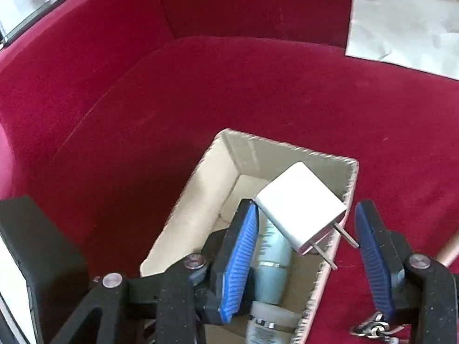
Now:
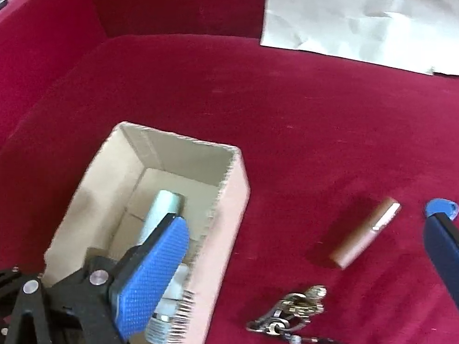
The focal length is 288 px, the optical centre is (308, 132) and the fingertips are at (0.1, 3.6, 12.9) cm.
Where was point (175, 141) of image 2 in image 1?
[287, 151]
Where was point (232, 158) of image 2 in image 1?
[352, 171]
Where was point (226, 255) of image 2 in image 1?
[329, 262]
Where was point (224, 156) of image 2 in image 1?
[342, 169]
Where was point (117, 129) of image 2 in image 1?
[220, 137]
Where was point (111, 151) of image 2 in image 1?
[213, 158]
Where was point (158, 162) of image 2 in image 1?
[257, 170]
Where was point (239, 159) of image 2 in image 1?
[357, 171]
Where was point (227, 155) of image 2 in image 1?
[347, 168]
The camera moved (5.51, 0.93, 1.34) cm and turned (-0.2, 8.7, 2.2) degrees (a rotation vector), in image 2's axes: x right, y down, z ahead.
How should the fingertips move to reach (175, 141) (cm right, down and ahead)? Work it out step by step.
Same point in image 1: (287, 151)
Lens distortion: too large to triangulate
Estimated depth ~ 21.1 cm
Right of the camera ~ -10.6 cm
Down from the camera ~ 0.7 cm
From the fingertips = (right, down, depth) - fingertips = (-10.6, 0.7, 21.1) - (0.1, 3.6, 12.9) = (-10.7, -2.9, 8.2) cm
Between the fingers? no
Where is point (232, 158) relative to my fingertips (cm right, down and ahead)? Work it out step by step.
Same point in image 1: (352, 171)
Lens distortion: small
Corrected for the turn = (352, 171) rotated by (0.2, -8.7, -2.2) degrees = (309, 169)
Disparity in x = 309 - 232 = 77 px
Pixels from centre = 309 - 308 = 1 px
Depth = (focal length * move right - pixels from centre * move ahead) / disparity = (288 * 5.51 - 1 * 1.34) / 77 = (1586.88 - 1.34) / 77 = 1585.54 / 77 = 20.6 cm
Right of the camera ~ -5.6 cm
Down from the camera ~ 1.9 cm
From the fingertips = (right, down, depth) - fingertips = (-5.6, 1.9, 20.6) - (0.1, 3.6, 12.9) = (-5.7, -1.7, 7.7) cm
Between the fingers? no
